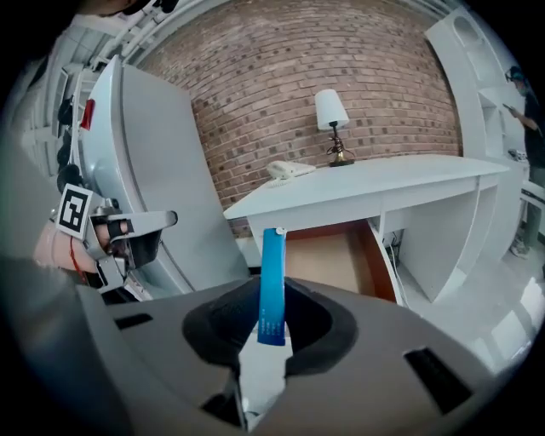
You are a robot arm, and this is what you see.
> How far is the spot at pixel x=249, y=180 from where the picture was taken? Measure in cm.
81.3 centimeters.
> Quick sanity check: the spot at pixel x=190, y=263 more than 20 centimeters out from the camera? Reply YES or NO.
YES.
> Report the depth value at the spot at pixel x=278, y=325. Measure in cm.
8.4 centimeters.
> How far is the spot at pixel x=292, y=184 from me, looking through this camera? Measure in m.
0.379 meters.
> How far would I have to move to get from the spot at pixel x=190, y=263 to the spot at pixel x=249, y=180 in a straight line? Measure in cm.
58.4 centimeters.
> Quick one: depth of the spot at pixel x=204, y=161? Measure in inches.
28.3 inches.
